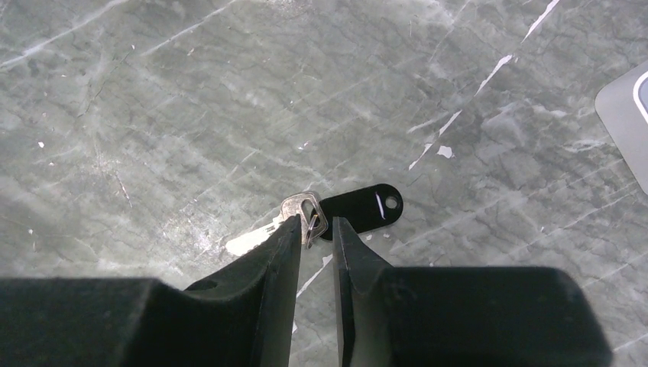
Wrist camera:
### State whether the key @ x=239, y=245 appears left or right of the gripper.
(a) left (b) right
a

